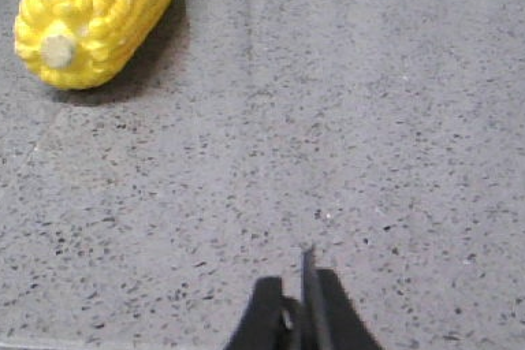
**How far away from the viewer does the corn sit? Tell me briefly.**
27.5 centimetres from the camera.

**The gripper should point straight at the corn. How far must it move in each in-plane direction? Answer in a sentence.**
Shift 7.9 centimetres left and 2.8 centimetres up.

